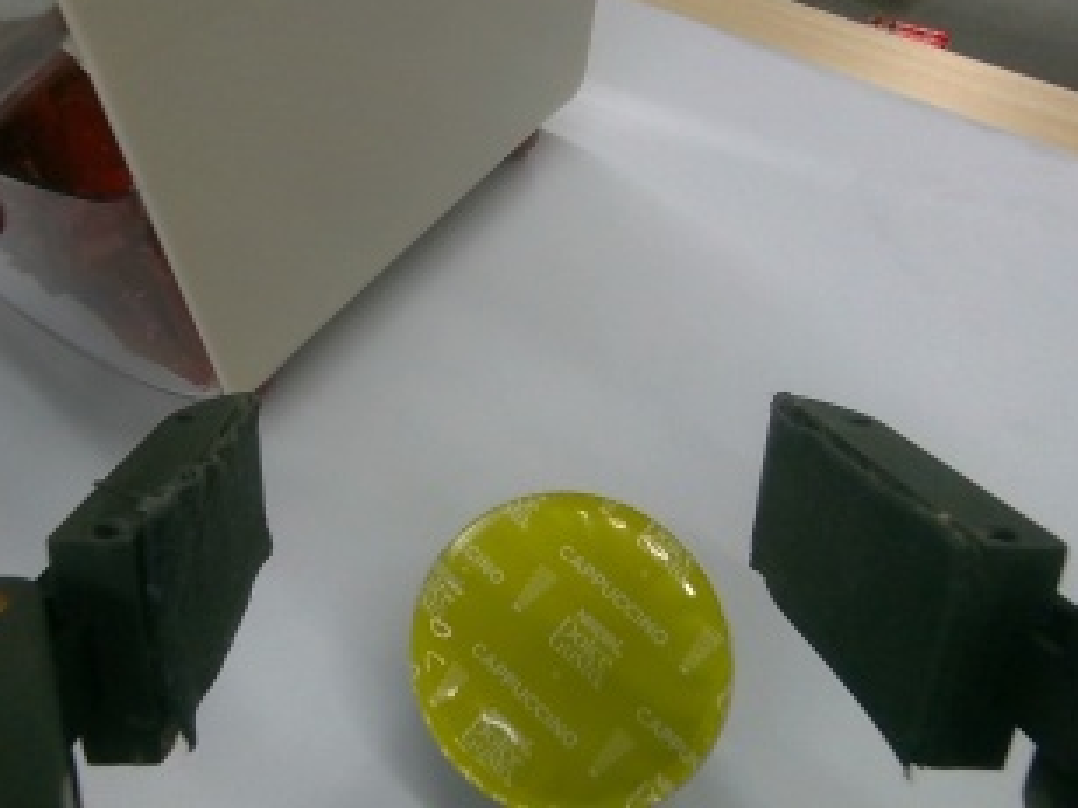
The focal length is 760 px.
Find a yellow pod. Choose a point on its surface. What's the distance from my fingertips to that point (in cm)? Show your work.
Where the fingertips would meet: pixel (499, 446), depth ≈ 11.2 cm
Yellow pod: pixel (575, 648), depth ≈ 12.5 cm
Forward = object depth - fingertip depth = 12.5 - 11.2 = 1.3 cm
Right of the fingertips ≈ 1.4 cm
Down from the fingertips ≈ 3.5 cm
Distance = sqrt(forward^2 + right^2 + down^2) = sqrt(1.3^2 + 1.4^2 + 3.5^2) = 4.0 cm
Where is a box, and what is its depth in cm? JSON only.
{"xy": [348, 141], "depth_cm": 16.1}
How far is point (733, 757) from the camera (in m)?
0.150
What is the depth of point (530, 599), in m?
0.128
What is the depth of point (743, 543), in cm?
17.5
